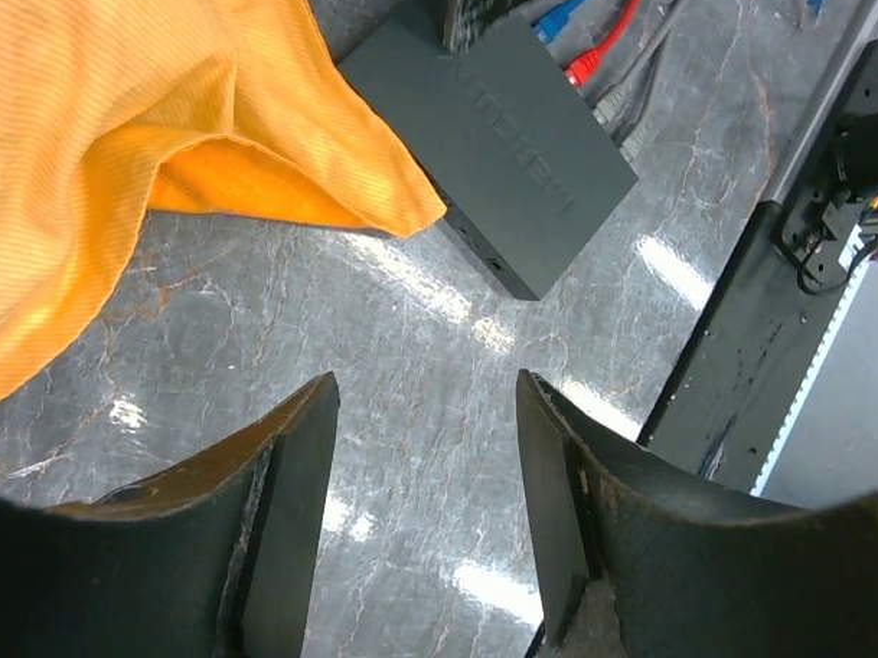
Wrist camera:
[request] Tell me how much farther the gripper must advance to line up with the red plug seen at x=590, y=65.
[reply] It's 23.7 centimetres.
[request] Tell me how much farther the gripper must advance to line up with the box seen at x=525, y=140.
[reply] It's 18.3 centimetres.
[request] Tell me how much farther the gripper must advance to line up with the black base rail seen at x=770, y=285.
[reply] It's 20.6 centimetres.
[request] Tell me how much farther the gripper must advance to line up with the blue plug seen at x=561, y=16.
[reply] It's 25.1 centimetres.
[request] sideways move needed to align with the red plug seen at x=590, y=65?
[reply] Maybe 9.4 centimetres to the right.
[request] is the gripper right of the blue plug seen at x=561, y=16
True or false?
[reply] False.
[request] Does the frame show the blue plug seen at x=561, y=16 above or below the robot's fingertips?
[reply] The blue plug seen at x=561, y=16 appears above the robot's fingertips in the frame.
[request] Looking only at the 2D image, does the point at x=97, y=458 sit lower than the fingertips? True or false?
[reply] True.
